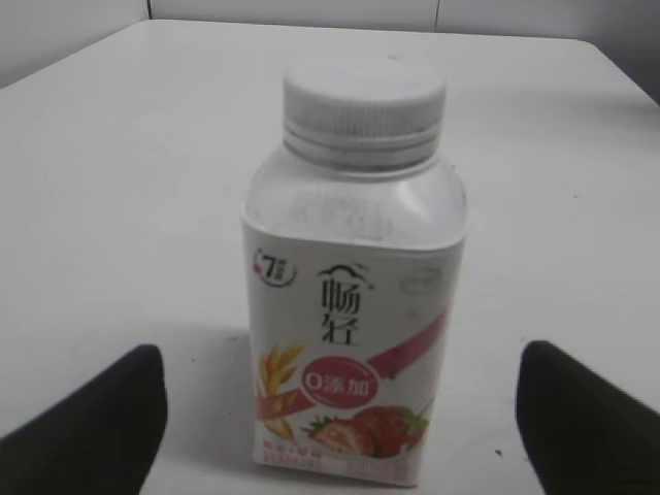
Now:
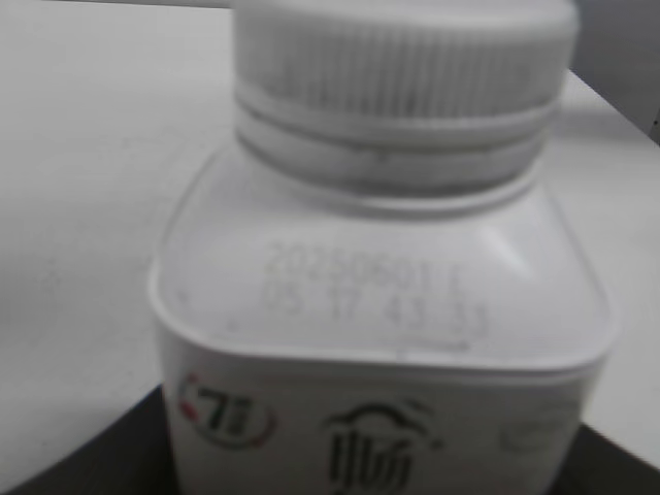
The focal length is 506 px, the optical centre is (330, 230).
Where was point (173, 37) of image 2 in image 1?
[289, 52]
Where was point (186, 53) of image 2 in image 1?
[301, 65]
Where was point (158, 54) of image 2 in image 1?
[279, 65]
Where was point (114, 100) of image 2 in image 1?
[254, 100]
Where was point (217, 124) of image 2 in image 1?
hidden
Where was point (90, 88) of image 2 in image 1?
[234, 90]
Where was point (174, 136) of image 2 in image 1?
hidden
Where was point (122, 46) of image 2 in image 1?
[251, 59]
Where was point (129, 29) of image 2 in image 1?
[254, 45]
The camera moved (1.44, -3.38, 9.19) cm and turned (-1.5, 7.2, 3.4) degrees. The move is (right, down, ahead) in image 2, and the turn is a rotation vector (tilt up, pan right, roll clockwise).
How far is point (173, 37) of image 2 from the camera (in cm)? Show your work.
Same point in image 1: (289, 52)
Lens distortion: small
Without the rotation = (289, 52) rotated by (1.5, -7.2, -3.4) degrees = (212, 38)
Shift in x = 212 − 173 = 39 px
Pixels from centre = 212 − 330 = -118 px
Depth = (focal length × move right − pixels from centre × move ahead) / shift = (506 × 1.44 − (-118) × 9.19) / 39 = (728.64 − (-1084.42)) / 39 = 1813.06 / 39 = 46.5 cm
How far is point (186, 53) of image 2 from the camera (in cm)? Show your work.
Same point in image 1: (301, 65)
Lens distortion: small
Without the rotation = (301, 65) rotated by (1.5, -7.2, -3.4) degrees = (225, 51)
Shift in x = 225 − 186 = 39 px
Pixels from centre = 225 − 330 = -105 px
Depth = (focal length × move right − pixels from centre × move ahead) / shift = (506 × 1.44 − (-105) × 9.19) / 39 = (728.64 − (-964.95)) / 39 = 1693.59 / 39 = 43.4 cm
